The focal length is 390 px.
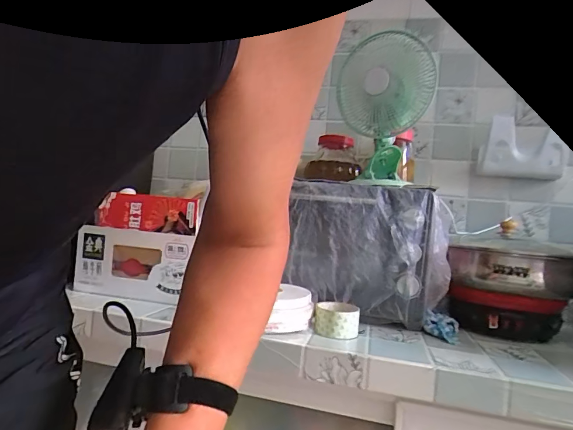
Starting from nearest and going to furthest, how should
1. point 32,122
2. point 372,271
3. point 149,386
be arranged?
1. point 32,122
2. point 149,386
3. point 372,271

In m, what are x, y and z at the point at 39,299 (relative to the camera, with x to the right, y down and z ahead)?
(-0.235, 0.080, 0.371)

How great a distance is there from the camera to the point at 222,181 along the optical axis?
0.327 meters

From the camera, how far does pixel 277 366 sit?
699 mm

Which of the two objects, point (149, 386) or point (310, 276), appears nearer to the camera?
point (149, 386)

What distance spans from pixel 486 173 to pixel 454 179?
3.66 inches

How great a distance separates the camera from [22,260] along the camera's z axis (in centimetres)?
25.2

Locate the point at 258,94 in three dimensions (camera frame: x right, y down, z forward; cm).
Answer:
(-1.9, -8.3, 26.9)

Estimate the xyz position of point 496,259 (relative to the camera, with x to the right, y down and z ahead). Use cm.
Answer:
(40.4, 8.6, 75.1)

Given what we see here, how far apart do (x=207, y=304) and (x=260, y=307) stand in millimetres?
48

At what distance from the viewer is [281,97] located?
28.4 centimetres

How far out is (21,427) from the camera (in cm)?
32.1

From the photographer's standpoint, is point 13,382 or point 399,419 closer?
point 13,382

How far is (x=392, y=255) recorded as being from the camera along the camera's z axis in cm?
72.7

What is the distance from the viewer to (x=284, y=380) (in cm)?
68.5

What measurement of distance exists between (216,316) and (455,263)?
25.31 inches

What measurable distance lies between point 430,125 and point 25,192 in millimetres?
985

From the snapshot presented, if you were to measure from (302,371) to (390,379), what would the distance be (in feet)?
0.468

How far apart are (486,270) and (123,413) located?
27.61 inches

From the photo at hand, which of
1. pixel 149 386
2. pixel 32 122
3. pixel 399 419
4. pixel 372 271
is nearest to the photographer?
pixel 32 122

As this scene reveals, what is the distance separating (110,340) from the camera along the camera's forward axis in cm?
80.5

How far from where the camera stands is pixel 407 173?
944 millimetres
